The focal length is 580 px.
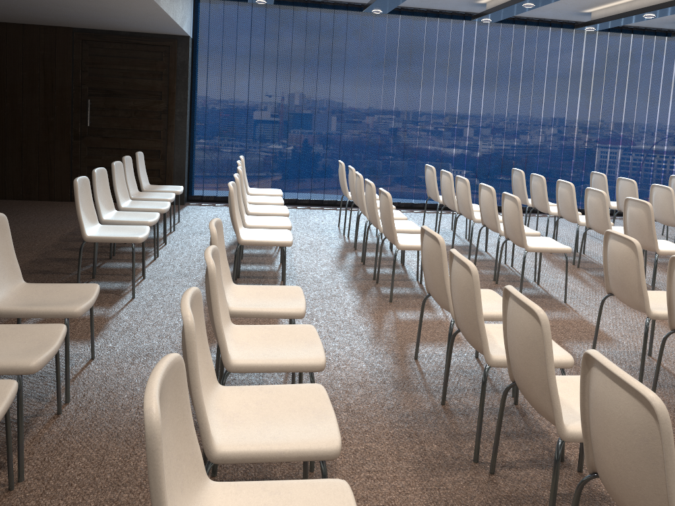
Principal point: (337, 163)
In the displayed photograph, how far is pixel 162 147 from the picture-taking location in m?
8.40

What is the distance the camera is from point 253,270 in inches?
213

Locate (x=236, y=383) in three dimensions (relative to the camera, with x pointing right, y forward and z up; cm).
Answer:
(-56, 323, -122)

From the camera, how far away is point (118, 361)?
134 inches

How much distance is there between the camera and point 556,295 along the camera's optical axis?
17.0 ft

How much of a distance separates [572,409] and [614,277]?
1.61 metres

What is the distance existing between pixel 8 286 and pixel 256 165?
576 centimetres

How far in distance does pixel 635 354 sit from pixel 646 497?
2771mm

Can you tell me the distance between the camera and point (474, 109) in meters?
9.19

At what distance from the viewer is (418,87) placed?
905cm

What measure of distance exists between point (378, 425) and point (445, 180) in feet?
13.8

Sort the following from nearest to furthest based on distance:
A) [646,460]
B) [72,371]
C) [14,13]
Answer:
[646,460]
[72,371]
[14,13]

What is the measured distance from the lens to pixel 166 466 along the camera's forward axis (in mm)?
1442

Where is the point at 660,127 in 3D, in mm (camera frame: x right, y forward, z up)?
(5414, 9673, 609)

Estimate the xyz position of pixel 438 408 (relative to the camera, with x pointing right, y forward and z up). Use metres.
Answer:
(0.54, 3.08, -1.30)

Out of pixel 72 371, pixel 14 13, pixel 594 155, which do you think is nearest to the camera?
pixel 72 371

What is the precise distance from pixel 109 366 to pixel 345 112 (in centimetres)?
608

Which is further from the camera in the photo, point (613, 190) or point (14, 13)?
point (613, 190)

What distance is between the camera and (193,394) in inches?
70.3

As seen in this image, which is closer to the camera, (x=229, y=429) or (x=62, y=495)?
(x=229, y=429)

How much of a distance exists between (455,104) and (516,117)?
1057mm

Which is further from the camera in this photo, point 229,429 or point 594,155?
point 594,155

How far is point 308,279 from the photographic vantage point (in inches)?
206
